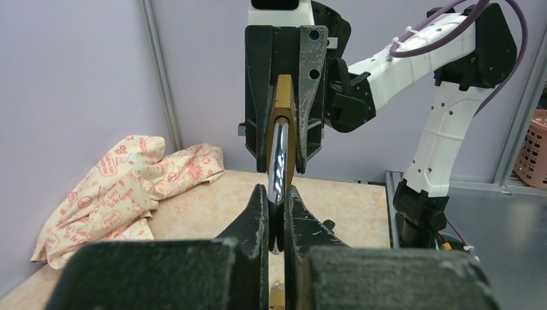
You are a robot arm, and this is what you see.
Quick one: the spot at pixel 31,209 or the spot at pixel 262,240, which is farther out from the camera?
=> The spot at pixel 31,209
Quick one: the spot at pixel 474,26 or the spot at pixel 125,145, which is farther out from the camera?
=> The spot at pixel 125,145
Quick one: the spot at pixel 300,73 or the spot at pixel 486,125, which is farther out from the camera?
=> The spot at pixel 486,125
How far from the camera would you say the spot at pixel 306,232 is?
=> 3.5 inches
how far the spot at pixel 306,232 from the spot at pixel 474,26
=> 16.8 inches
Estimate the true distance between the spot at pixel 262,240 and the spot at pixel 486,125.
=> 33.4 inches
